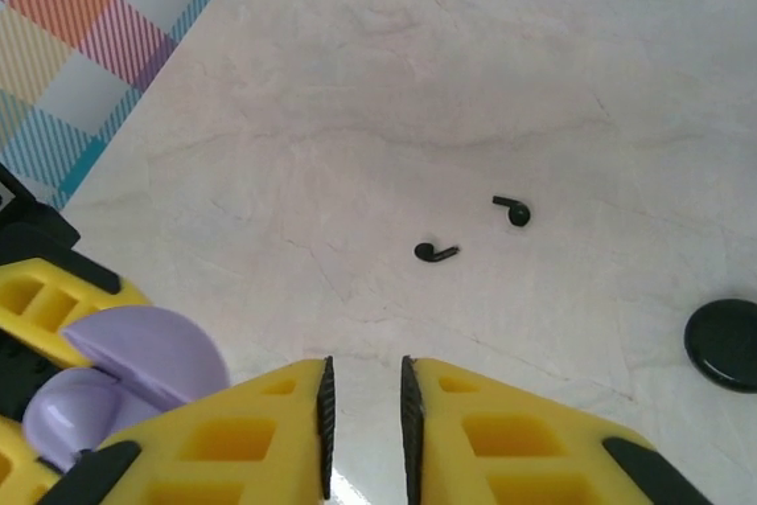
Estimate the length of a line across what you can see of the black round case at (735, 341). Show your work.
True span ≈ 4.8 cm
Opposite edges: (735, 299), (735, 390)
Apparent span = 390 - 299 = 91 px
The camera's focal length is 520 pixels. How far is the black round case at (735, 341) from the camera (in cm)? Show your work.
Distance from the camera = focal length · true span / apparent span = 520 · 4.8 / 91 = 27.4 cm
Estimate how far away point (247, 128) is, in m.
0.551
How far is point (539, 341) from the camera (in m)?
0.339
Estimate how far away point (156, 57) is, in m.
0.729
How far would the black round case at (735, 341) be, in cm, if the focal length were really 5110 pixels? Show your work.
Distance from the camera = focal length · true span / apparent span = 5110 · 4.8 / 91 = 269.5 cm
